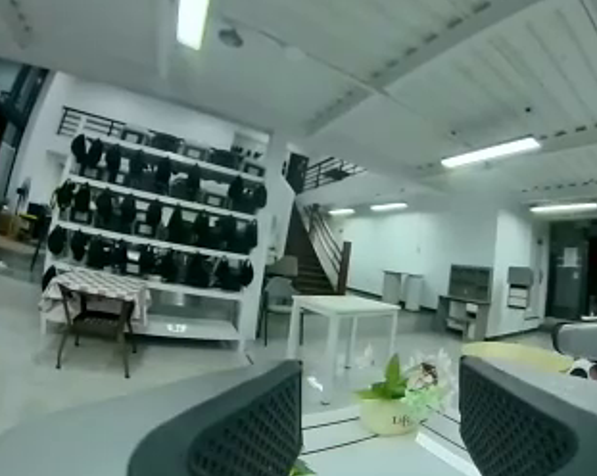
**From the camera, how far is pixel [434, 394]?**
468 millimetres

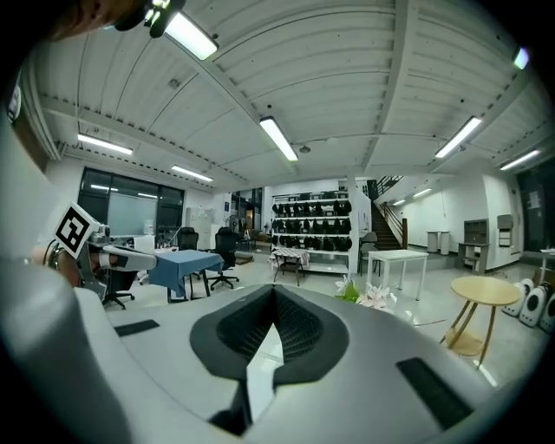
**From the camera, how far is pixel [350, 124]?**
1750 millimetres

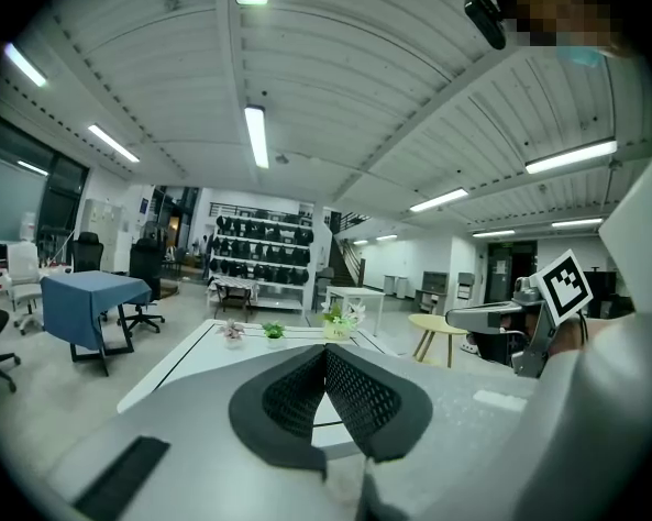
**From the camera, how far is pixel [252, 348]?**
521 millimetres

